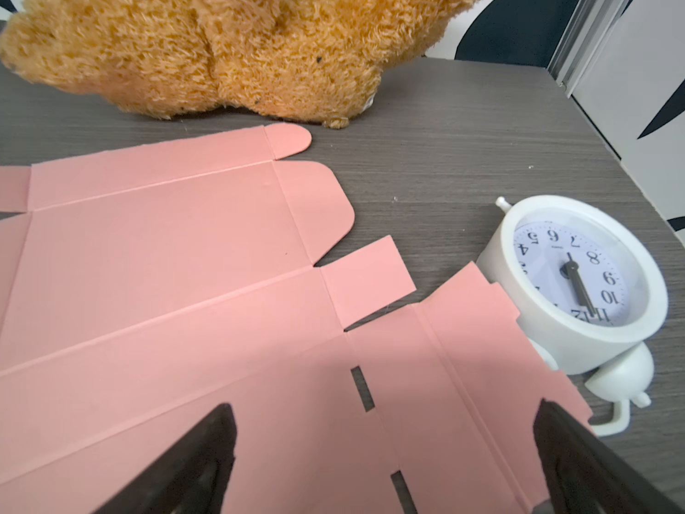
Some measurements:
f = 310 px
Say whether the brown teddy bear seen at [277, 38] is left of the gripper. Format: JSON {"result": true}
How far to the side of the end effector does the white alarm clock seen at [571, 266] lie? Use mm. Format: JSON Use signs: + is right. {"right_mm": 99}
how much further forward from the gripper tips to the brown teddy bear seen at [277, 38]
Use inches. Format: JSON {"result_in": 6.2}
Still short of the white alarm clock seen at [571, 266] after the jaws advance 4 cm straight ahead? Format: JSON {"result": true}
